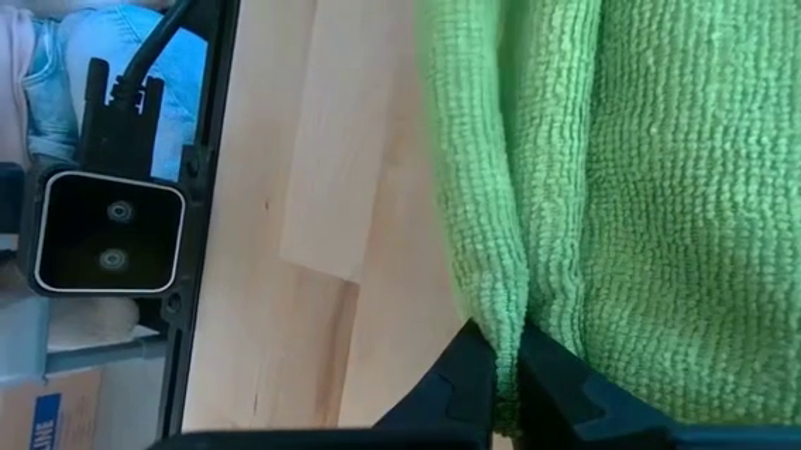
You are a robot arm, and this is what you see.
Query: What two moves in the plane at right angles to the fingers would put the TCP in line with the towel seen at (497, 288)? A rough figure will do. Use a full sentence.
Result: The horizontal and vertical correction to target the towel seen at (497, 288) is 0.00m left and 0.02m up.
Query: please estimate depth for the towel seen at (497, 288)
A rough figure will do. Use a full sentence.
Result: The towel seen at (497, 288) sits 0.09m from the camera.
